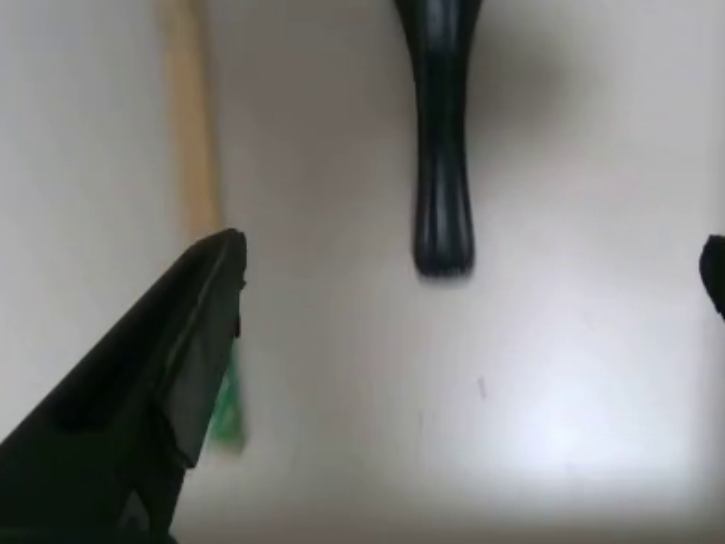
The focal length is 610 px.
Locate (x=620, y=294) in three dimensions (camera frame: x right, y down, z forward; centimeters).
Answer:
(10.4, 0.9, 23.3)

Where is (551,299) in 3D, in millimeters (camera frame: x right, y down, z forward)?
(77, 11, 237)

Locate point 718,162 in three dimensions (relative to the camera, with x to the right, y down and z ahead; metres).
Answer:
(0.136, -0.042, 0.215)

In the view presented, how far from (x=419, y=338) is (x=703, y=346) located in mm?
117

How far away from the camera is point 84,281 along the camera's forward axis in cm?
24.6

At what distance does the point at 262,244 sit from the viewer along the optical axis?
0.784ft

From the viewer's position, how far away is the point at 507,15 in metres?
0.21

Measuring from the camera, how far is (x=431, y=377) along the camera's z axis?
245mm

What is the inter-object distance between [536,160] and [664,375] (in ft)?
0.35

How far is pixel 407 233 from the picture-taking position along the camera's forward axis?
234 millimetres

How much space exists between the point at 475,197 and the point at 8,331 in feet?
0.62

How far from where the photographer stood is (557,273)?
23.5cm

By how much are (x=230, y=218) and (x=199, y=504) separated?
0.397 ft

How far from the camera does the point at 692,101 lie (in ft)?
0.69

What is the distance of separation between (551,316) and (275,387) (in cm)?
11.5

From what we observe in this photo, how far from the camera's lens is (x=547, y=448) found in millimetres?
247

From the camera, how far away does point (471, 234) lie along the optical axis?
0.22 metres

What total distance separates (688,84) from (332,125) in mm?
132
